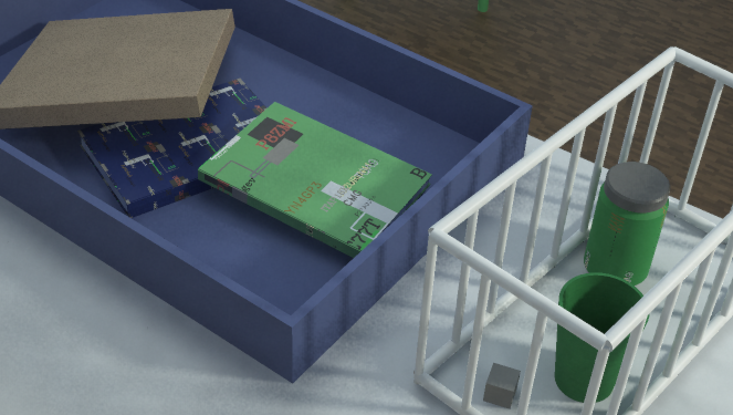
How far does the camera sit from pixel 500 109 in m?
1.185

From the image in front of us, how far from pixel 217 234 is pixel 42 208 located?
17.5 cm

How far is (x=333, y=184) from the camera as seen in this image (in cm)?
112.3

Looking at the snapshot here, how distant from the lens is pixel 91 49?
124.6 cm

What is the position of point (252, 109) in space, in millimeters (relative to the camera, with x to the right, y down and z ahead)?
(-128, -110, 1228)

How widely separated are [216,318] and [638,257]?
402mm

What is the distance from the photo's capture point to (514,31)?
2880 mm

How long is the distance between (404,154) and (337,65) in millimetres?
165

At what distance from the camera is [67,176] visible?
3.819ft

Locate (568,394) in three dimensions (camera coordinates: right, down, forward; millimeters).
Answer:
(179, 166, 973)

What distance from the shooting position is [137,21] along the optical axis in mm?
1308

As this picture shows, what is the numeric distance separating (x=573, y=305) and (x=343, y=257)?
9.58 inches

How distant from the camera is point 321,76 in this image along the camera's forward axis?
1314 millimetres

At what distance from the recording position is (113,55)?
1.224 metres

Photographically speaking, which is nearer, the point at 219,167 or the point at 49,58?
the point at 219,167

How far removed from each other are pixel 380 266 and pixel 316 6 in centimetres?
200.9

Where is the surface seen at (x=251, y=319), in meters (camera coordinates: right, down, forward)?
(-0.100, 0.098, 0.959)

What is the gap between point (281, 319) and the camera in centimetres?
93.1

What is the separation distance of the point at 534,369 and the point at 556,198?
35.5cm
